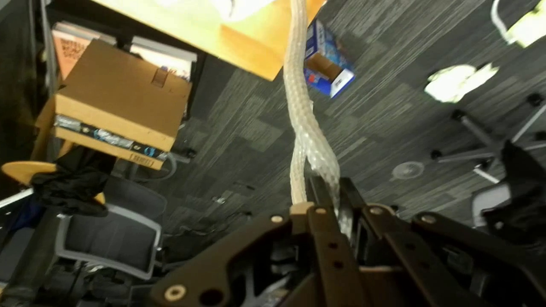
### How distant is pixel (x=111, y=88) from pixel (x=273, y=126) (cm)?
134.1cm

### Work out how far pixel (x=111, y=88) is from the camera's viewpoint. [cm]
95.2cm

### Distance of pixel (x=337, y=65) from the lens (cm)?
156.0cm

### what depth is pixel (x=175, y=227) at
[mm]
3522mm

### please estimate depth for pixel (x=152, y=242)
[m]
1.712m

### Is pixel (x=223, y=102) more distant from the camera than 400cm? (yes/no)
no

